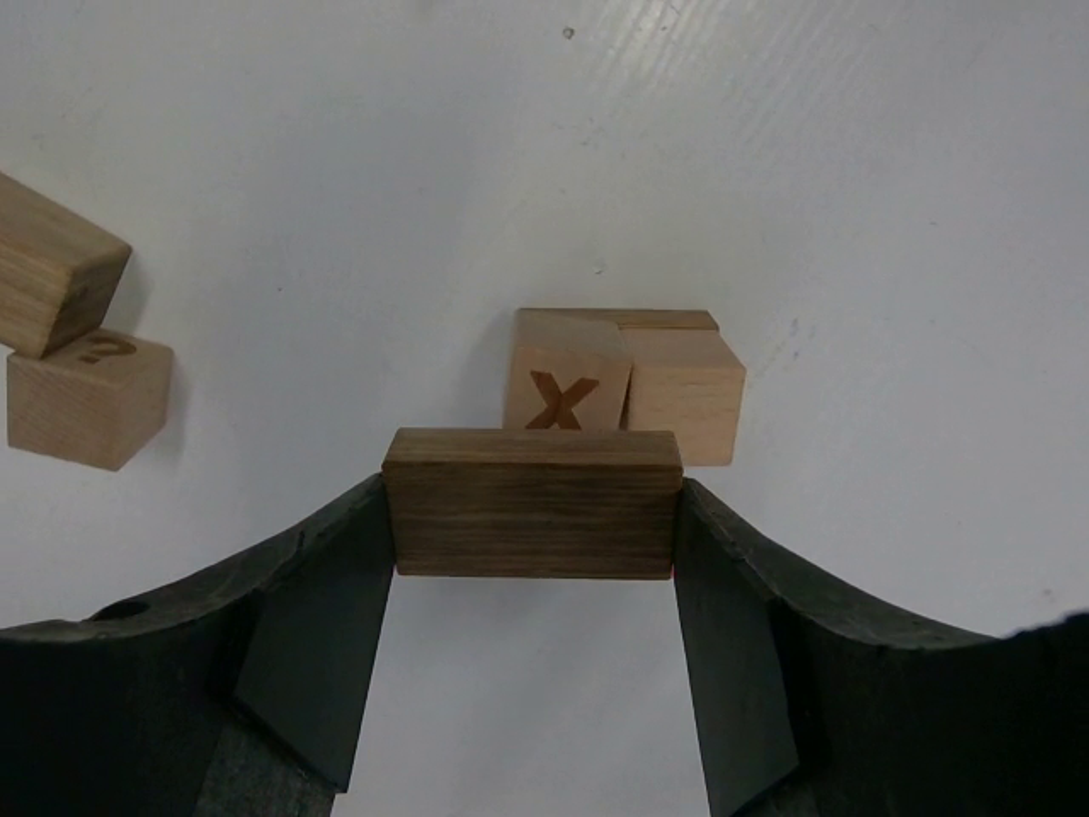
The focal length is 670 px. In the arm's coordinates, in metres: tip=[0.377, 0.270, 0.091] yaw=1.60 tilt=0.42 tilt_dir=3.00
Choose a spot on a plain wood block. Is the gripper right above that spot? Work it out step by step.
Plain wood block: pixel (485, 502)
Spot straight below the gripper: (534, 487)
Gap right in the picture ≈ -0.010 m
Gap up in the picture ≈ 0.006 m, ignoring height (the point only appears below the landing spot because of the viewpoint)
Picture right, in the arm's axes = (cos(yaw), sin(yaw)) = (cos(1.60), sin(1.60)) = (-0.029, 1.000)
Picture up, in the arm's axes = (-sin(yaw), cos(yaw)) = (-1.000, -0.029)
Move = gap right × picture right + gap up × picture up = -0.010 × (-0.029, 1.000) + 0.006 × (-1.000, -0.029) = (-0.006, -0.010) m
New position = tip + move = (0.377, 0.270) + (-0.006, -0.010) = (0.371, 0.260) m
Distance to move = √((-0.006)² + (-0.010)²) = 0.012 m
Lined up (within 0.02 m)? 0.012 < 0.02, so yes
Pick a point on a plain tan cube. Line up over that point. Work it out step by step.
Plain tan cube: pixel (686, 390)
Spot straight below the gripper: (534, 487)
Gap right in the picture ≈ 0.041 m
Gap up in the picture ≈ 0.009 m
Picture right, in the arm's axes = (cos(yaw), sin(yaw)) = (cos(1.60), sin(1.60)) = (-0.029, 1.000)
Picture up, in the arm's axes = (-sin(yaw), cos(yaw)) = (-1.000, -0.029)
Move = gap right × picture right + gap up × picture up = 0.041 × (-0.029, 1.000) + 0.009 × (-1.000, -0.029) = (-0.010, 0.041) m
New position = tip + move = (0.377, 0.270) + (-0.010, 0.041) = (0.367, 0.311) m
Distance to move = √((-0.010)² + 0.041²) = 0.042 m
Already lined up (within 0.02 m)? 0.042 ≥ 0.02, so no
